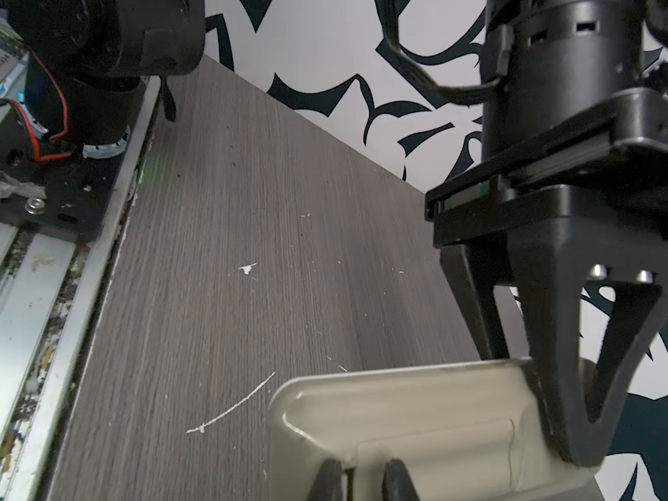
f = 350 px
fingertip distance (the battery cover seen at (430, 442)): 2.0 centimetres
